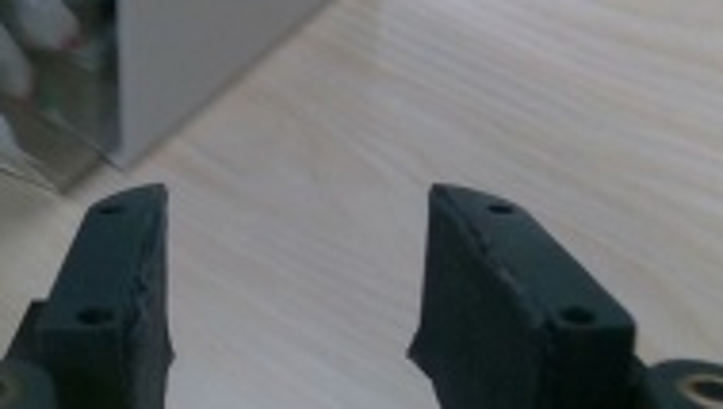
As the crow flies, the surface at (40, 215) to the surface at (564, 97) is 0.158 m.
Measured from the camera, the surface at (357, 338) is 0.209 m away.
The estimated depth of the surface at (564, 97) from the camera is 0.260 m.
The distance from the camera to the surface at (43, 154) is 0.223 m.
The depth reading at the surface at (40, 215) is 0.228 m.
